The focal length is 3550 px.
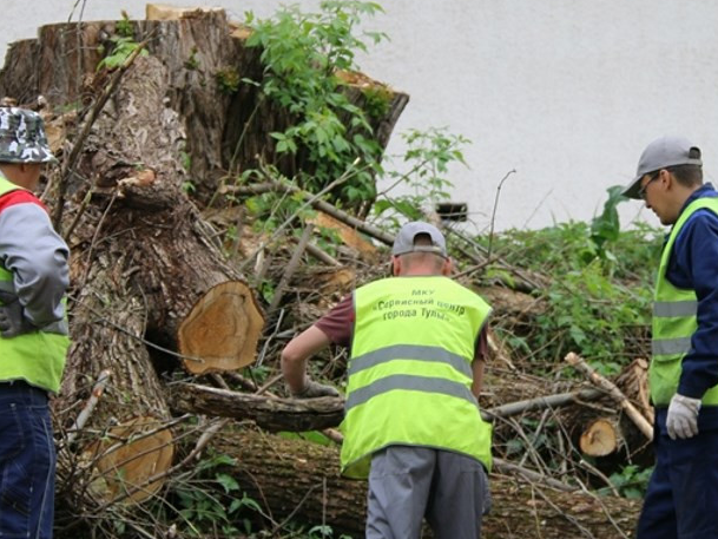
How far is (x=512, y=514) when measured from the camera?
49.9ft

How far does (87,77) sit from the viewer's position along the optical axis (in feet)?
60.4

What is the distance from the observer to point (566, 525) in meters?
15.1

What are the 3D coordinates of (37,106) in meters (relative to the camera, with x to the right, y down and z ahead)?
(-1.63, -0.82, 18.00)

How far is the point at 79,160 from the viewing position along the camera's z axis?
1605 centimetres

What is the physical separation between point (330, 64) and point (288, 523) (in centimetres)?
528

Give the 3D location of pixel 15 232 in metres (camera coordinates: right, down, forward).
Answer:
(-1.16, -0.12, 11.99)

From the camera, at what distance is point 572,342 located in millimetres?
18820

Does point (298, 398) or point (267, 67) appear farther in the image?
point (267, 67)

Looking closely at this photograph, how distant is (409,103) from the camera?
76.8 ft

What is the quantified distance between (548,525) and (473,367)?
6.45ft

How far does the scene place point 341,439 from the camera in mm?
16762

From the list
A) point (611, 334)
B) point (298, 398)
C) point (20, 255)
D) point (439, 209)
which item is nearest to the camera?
point (20, 255)

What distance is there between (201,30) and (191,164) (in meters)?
0.74

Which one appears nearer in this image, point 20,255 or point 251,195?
point 20,255

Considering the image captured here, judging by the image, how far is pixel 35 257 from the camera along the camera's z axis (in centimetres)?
1186

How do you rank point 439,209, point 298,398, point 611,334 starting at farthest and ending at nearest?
1. point 439,209
2. point 611,334
3. point 298,398

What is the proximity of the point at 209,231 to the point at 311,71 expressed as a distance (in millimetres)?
2941

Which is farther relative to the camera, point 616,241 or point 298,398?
point 616,241

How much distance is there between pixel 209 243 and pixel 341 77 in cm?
411

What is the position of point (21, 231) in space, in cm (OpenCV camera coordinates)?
(-114, -13, 1199)

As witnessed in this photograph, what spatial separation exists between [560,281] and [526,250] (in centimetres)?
143

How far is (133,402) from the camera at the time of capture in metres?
15.4
